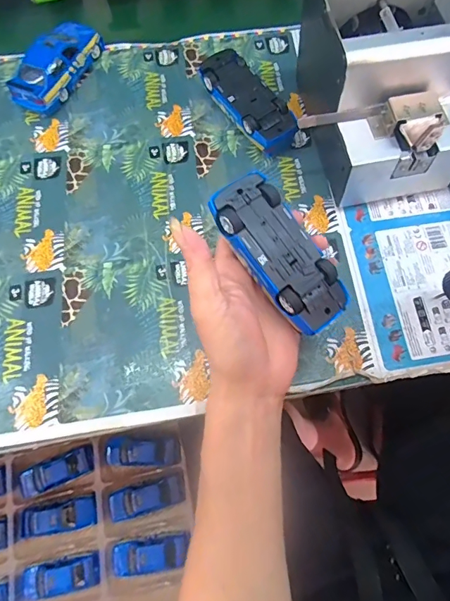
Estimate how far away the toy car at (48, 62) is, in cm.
49.3
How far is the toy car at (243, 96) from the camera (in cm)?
47.0
